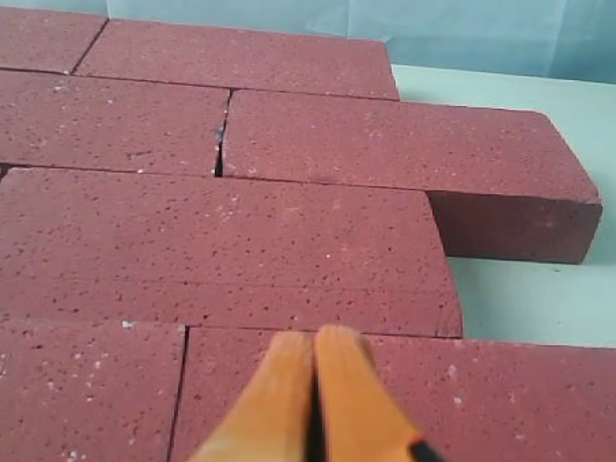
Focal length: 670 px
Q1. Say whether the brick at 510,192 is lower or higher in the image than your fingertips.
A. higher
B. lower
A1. A.

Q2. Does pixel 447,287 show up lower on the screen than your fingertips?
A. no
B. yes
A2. A.

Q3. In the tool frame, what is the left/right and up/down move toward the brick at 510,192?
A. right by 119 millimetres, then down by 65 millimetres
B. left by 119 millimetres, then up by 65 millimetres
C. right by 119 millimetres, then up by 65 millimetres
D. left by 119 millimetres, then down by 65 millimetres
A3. A.

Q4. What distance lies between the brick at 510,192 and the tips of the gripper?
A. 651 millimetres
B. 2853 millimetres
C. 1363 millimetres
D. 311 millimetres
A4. D.

